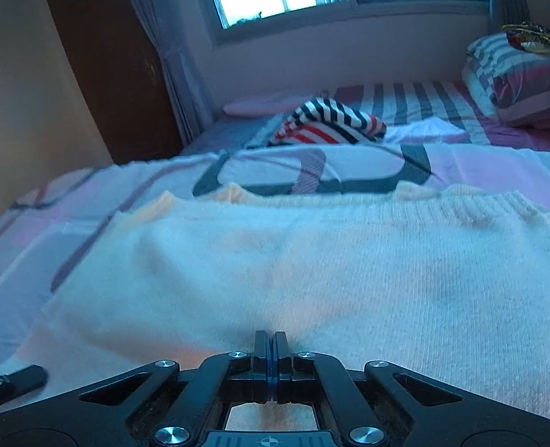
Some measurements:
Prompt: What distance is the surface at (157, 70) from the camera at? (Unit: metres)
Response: Approx. 1.847 m.

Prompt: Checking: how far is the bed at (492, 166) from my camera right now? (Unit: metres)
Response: Approx. 0.252 m.

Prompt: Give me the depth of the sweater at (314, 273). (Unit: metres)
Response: Approx. 0.204 m.

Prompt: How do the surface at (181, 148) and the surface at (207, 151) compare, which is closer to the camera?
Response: The surface at (207, 151).

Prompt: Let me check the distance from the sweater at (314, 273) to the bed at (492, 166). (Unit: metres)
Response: Approx. 0.200 m.

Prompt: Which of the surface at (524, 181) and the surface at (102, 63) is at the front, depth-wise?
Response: The surface at (524, 181).

